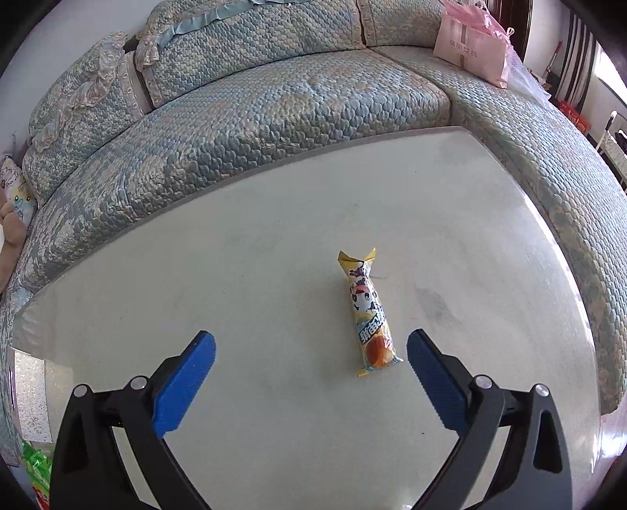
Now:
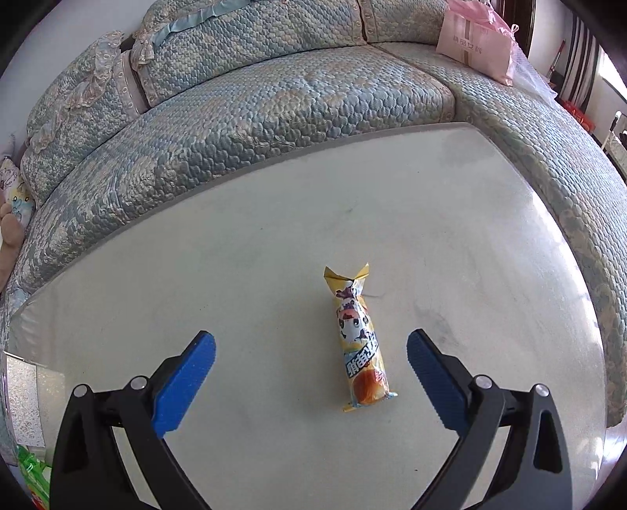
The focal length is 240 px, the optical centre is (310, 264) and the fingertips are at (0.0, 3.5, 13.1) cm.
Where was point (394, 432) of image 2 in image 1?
[402, 396]
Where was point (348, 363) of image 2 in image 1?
[361, 331]
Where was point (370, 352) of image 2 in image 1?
[379, 321]
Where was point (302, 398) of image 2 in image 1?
[318, 365]
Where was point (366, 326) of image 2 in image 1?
[376, 300]
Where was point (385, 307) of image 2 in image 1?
[389, 287]
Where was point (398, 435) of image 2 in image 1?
[406, 398]
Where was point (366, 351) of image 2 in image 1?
[376, 320]
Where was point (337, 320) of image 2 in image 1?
[350, 295]
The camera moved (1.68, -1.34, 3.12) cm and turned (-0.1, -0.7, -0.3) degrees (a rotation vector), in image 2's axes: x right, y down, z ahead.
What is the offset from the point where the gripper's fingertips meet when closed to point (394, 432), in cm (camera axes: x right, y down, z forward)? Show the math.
Same point in image 1: (402, 396)
Lens distortion: too large to triangulate
Depth by eye ≈ 14.1 cm
Right of the camera ≈ 6.3 cm
Down from the camera ≈ 12.8 cm
From the fingertips = (right, down, depth) − fingertips = (6.3, 12.8, 14.1) − (0.0, 3.5, 13.1) = (6.3, 9.3, 1.0) cm
Between the fingers? no
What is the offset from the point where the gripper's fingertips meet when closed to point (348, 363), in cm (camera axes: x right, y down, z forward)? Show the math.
Same point in image 1: (361, 331)
Lens distortion: too large to triangulate
Depth by eye ≈ 15.0 cm
Right of the camera ≈ 2.5 cm
Down from the camera ≈ 6.7 cm
From the fingertips = (right, down, depth) − fingertips = (2.5, 6.7, 15.0) − (0.0, 3.5, 13.1) = (2.5, 3.2, 1.9) cm
Between the fingers? no
